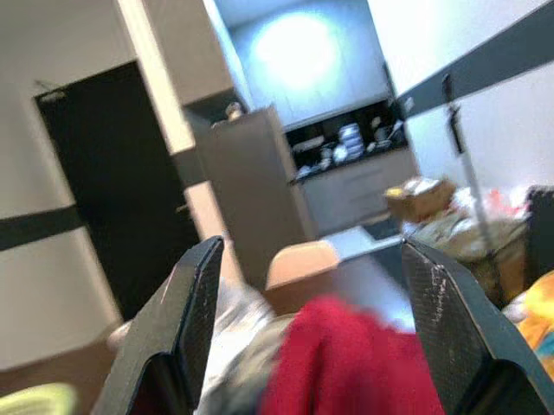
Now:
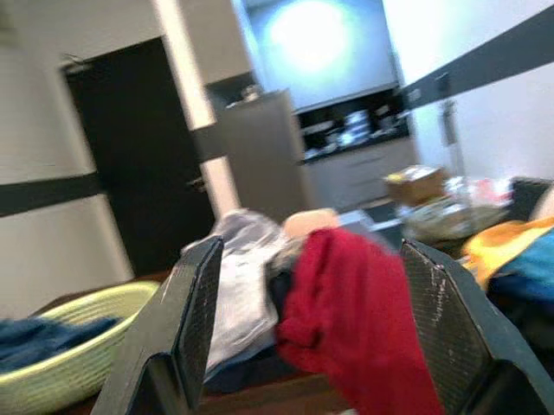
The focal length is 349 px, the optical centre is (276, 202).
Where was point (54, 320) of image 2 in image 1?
out of view
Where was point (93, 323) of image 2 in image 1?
out of view
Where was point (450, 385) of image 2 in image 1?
on the gripper
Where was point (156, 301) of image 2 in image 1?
on the gripper
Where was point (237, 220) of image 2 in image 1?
hidden
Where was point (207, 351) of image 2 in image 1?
on the gripper
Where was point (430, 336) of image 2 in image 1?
on the gripper
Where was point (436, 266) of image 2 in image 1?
on the gripper
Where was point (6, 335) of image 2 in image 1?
out of view
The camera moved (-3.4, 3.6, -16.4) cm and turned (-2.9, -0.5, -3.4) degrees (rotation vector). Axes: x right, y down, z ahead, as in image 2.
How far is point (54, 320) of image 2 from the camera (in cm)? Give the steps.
Match in image 1: out of view, so can't triangulate
Depth by eye ≈ 60.3 cm
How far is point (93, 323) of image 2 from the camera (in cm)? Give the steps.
Match in image 1: out of view, so can't triangulate
Depth by eye ≈ 57.4 cm
